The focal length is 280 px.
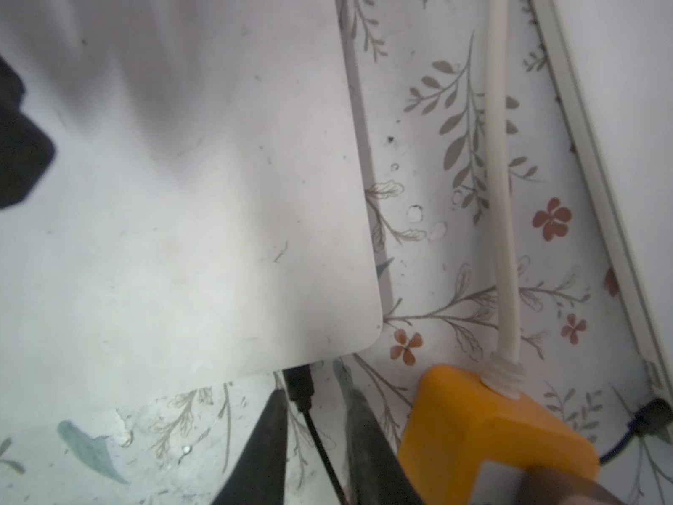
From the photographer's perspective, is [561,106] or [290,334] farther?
[561,106]

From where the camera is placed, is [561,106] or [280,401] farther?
[561,106]

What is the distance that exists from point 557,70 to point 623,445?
0.154 metres

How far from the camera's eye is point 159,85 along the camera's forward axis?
0.273 feet

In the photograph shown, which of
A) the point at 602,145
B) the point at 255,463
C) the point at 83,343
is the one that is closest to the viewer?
the point at 255,463

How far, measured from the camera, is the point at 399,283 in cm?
11.5

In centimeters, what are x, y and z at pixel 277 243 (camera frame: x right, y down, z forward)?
(-2.0, -0.3, 9.5)

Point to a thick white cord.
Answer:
(500, 196)

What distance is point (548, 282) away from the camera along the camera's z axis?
127 millimetres

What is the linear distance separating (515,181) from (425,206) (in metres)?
0.039

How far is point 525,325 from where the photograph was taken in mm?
126

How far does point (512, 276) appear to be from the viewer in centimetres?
11.9

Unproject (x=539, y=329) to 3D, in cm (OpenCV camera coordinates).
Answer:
(8.6, 3.1, 12.8)

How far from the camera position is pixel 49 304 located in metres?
0.082

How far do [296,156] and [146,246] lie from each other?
0.183ft

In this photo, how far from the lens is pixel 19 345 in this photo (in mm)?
82

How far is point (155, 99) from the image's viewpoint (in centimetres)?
8.3

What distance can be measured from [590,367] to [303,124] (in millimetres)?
155
